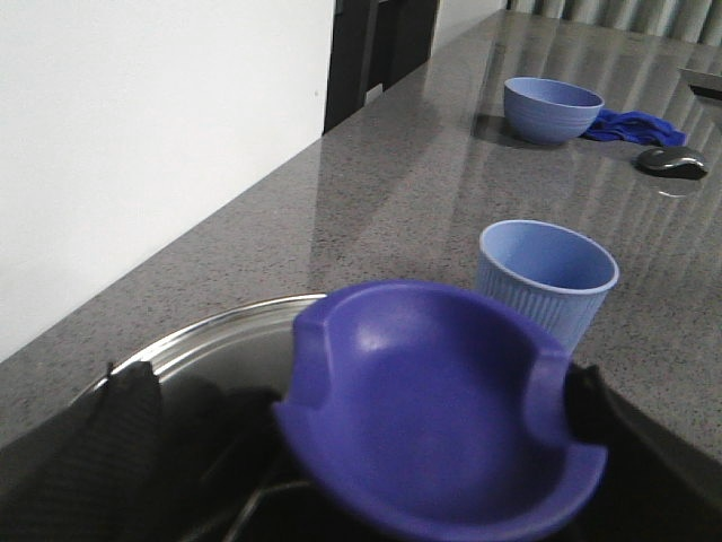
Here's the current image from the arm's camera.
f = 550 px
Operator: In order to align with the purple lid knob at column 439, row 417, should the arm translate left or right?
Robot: right
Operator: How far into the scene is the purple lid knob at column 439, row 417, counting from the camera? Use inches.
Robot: 4.2 inches
